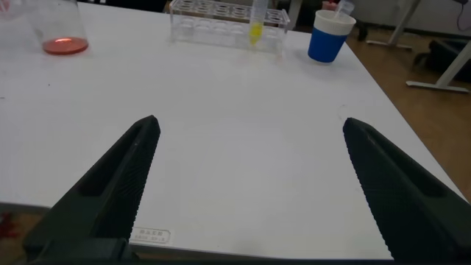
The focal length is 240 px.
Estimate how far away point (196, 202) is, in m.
0.246
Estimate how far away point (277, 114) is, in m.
0.369
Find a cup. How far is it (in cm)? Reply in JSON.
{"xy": [333, 26], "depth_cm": 44.2}
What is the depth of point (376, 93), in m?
0.449
